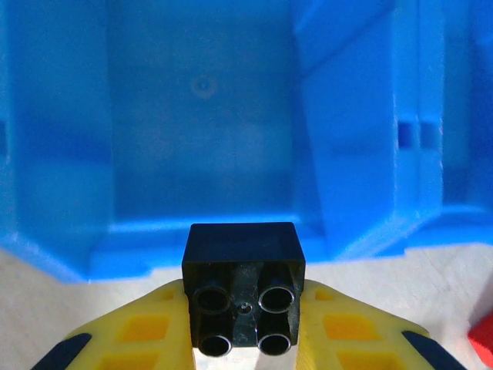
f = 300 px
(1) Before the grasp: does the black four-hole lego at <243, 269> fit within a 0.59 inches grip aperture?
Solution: Nope
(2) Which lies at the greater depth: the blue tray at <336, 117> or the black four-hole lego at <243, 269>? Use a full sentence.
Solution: For the blue tray at <336, 117> versus the black four-hole lego at <243, 269>, the deeper object is the blue tray.
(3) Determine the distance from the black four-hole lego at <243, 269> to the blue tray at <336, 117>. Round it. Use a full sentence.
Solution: The actual distance between the black four-hole lego at <243, 269> and the blue tray at <336, 117> is close to 4 inches.
